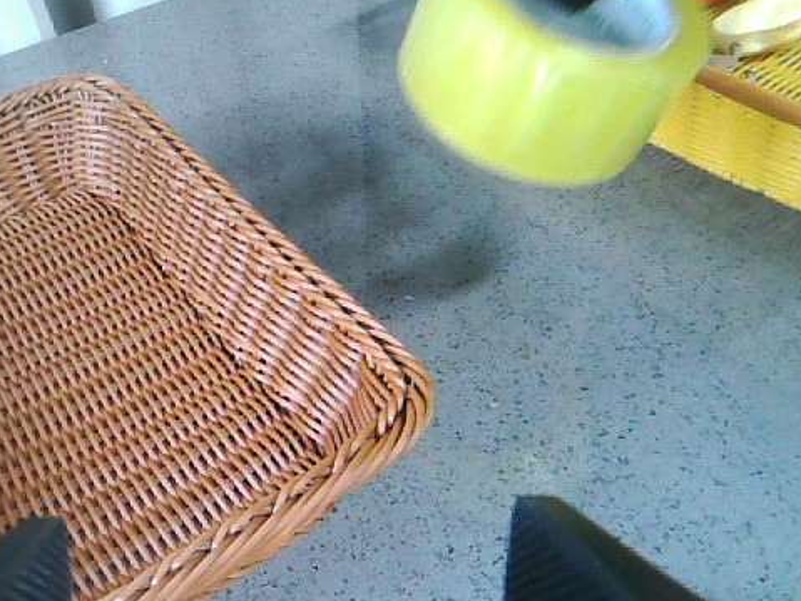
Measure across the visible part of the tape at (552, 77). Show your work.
Real size ≈ 8.9 cm
Opposite edges: (402, 86), (688, 86)
Size in pixels = 688 - 402 = 286 px
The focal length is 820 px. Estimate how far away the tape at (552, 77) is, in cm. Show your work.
Distance from the camera = focal length × real size / size in pixels = 820 × 8.9 / 286 = 25.5 cm
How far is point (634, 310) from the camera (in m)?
0.392
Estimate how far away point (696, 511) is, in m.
0.321
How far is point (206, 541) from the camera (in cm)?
26.0
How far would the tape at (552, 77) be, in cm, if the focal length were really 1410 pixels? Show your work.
Distance from the camera = focal length × real size / size in pixels = 1410 × 8.9 / 286 = 43.9 cm
